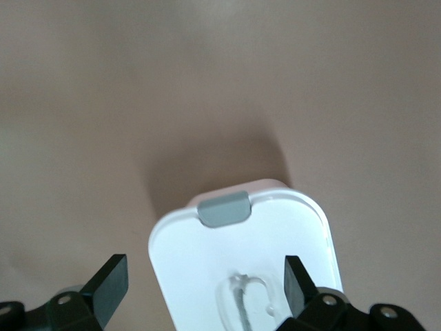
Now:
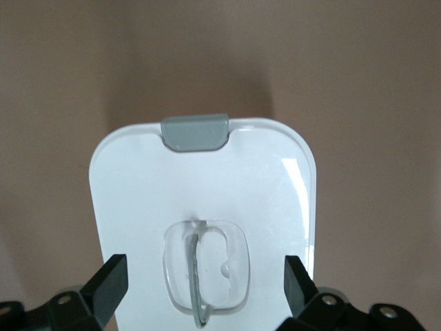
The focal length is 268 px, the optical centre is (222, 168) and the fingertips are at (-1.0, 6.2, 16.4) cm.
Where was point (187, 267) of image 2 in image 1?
[238, 313]
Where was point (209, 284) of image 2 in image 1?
[259, 323]
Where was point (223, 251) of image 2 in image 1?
[265, 295]
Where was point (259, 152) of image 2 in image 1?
[278, 216]
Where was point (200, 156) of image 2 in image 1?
[232, 227]
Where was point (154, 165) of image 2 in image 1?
[197, 240]
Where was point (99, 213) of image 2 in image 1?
[163, 283]
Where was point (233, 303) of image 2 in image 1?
out of view
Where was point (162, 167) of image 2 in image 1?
[204, 241]
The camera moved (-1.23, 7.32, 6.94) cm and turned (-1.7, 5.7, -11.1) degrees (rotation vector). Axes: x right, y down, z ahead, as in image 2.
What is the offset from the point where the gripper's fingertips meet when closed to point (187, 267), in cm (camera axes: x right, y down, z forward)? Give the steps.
Match in image 1: (238, 313)
Lens distortion: small
With the camera's turn undone = (238, 313) rotated by (1.7, -5.7, 11.1) degrees = (184, 301)
Parallax in y = 301 − 267 = 34 px
Pixels from centre = 301 − 168 = 133 px
Depth = (focal length × move down − pixels from centre × move ahead) / parallax = (268 × 7.32 − 133 × 6.94) / 34 = (1961.76 − 923.02) / 34 = 1038.74 / 34 = 30.6 cm
Right of the camera = (x − centre x) × depth / focal length = (187 − 222) × 30.6 / 268 = -4.0 cm
Down from the camera = (y − centre y) × depth / focal length = (267 − 168) × 30.6 / 268 = 11.3 cm
From the fingertips = (right, down, depth) − fingertips = (-4.0, 11.3, 30.6) − (-1.0, 6.2, 16.4) = (-3.0, 5.1, 14.2) cm
Between the fingers? no
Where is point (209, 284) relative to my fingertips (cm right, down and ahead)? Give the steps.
Match in image 1: (259, 323)
Lens distortion: small
With the camera's turn undone = (259, 323) rotated by (1.7, -5.7, 11.1) degrees = (203, 314)
Parallax in y = 314 − 284 = 30 px
Pixels from centre = 314 − 168 = 146 px
Depth = (focal length × move down − pixels from centre × move ahead) / parallax = (268 × 7.32 − 146 × 6.94) / 30 = (1961.76 − 1013.24) / 30 = 948.52 / 30 = 31.6 cm
Right of the camera = (x − centre x) × depth / focal length = (209 − 222) × 31.6 / 268 = -1.5 cm
Down from the camera = (y − centre y) × depth / focal length = (284 − 168) × 31.6 / 268 = 13.7 cm
From the fingertips = (right, down, depth) − fingertips = (-1.5, 13.7, 31.6) − (-1.0, 6.2, 16.4) = (-0.5, 7.5, 15.2) cm
Between the fingers? no
